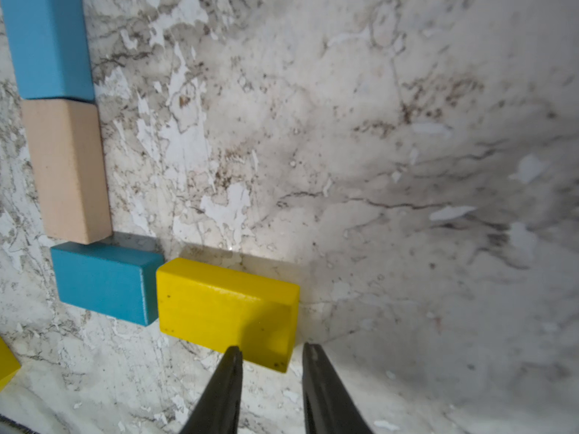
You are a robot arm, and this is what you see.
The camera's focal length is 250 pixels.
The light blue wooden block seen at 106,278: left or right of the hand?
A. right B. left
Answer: B.
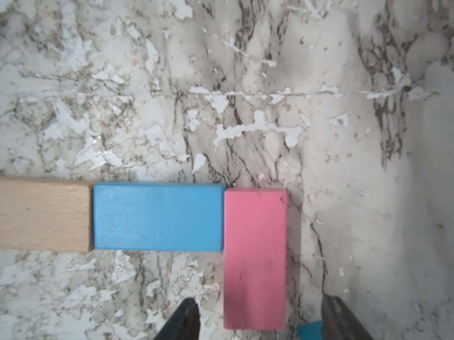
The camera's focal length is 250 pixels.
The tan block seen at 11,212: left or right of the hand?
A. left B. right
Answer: A.
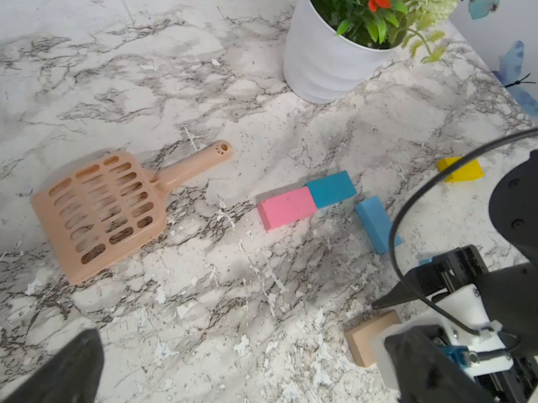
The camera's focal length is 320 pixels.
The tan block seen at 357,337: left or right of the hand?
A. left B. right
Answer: B.
